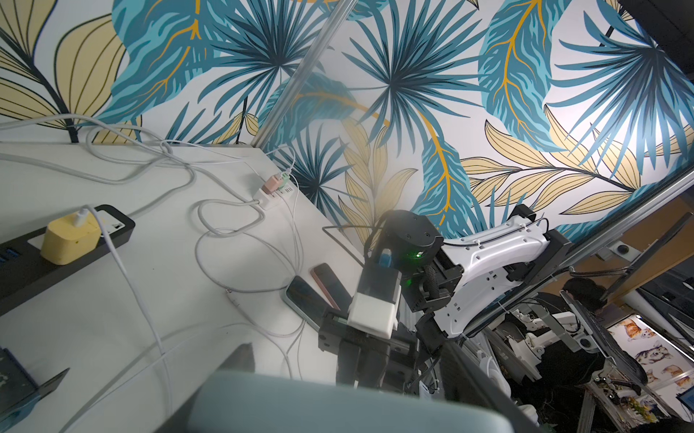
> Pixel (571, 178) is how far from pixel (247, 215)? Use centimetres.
Close to 92.6 cm.
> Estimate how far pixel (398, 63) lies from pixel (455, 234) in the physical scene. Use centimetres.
The distance is about 56.1 cm.
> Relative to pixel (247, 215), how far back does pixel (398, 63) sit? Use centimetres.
Roughly 17.0 cm farther from the camera.
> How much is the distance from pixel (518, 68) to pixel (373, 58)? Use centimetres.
Roughly 42.0 cm in a straight line.
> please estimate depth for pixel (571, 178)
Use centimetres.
Estimated at 72.3 cm.
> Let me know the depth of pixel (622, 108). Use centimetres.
It's roughly 65.5 cm from the lens.
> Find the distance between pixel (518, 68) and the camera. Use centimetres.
68.7 cm.
